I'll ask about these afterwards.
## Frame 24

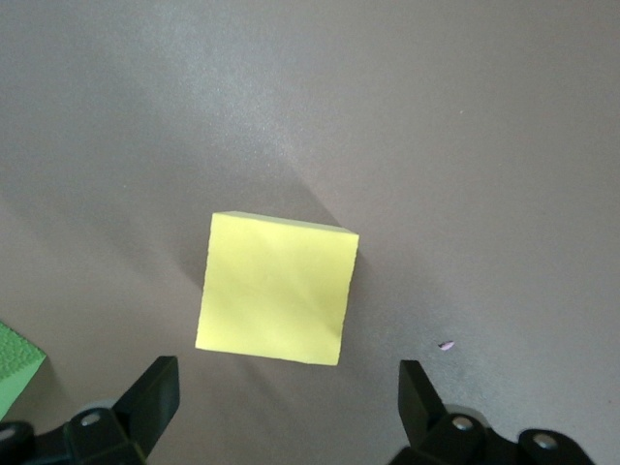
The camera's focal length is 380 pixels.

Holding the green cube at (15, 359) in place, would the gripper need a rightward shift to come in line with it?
No.
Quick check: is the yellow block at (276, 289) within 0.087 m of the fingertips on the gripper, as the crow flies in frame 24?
Yes.
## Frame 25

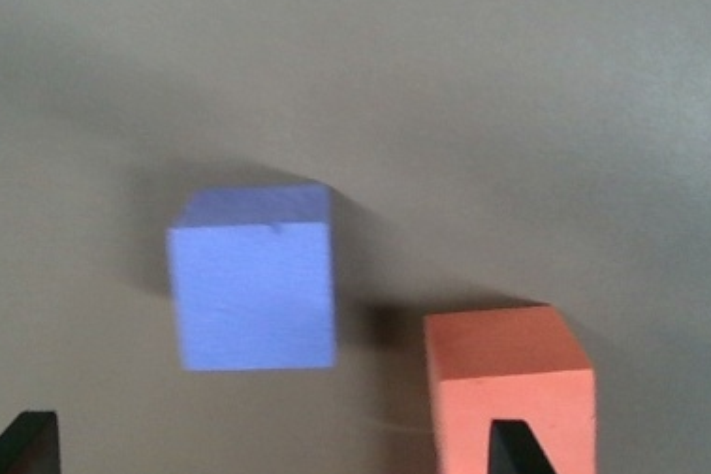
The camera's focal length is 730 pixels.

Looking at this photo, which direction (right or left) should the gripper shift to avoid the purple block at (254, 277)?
Right.
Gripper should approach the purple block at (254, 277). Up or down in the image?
Up.
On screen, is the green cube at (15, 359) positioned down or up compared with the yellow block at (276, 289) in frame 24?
Down.
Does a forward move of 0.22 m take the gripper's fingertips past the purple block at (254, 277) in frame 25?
Yes.
